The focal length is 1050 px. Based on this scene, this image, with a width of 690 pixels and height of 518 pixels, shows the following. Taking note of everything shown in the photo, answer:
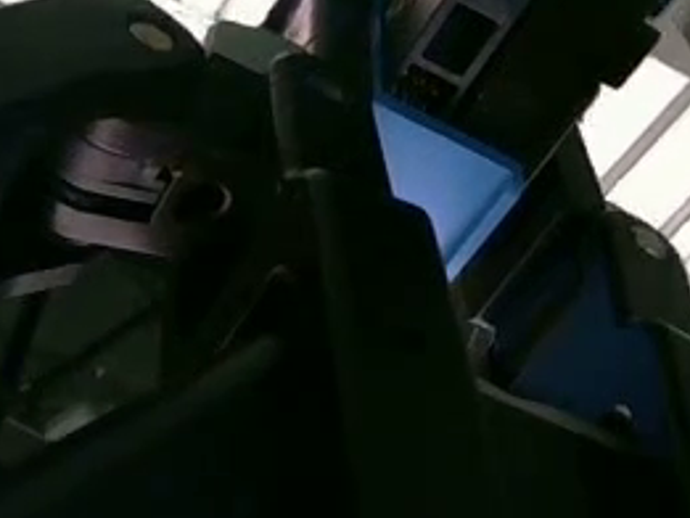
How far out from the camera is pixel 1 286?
0.101 meters

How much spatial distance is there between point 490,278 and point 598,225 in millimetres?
18

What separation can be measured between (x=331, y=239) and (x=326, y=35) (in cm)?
4.5

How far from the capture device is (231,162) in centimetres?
10.9

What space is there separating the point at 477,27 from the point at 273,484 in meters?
0.067

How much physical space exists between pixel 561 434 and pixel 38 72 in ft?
0.183

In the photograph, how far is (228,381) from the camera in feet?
0.267

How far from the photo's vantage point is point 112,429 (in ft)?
0.243

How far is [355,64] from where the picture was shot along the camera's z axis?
121 millimetres

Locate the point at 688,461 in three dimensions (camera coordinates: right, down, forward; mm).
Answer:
(28, 16, 88)

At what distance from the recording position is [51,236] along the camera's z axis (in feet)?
0.340

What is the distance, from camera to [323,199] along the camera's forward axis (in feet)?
0.301

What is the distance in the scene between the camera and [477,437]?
0.077 meters

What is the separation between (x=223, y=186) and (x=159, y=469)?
0.043m

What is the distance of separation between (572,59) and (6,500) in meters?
0.083

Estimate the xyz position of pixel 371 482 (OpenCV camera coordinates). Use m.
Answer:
(0.002, 0.014, 0.069)

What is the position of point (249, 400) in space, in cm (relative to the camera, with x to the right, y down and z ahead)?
(-0.7, 1.0, 8.1)

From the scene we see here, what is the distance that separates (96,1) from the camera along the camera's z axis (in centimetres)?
10.6
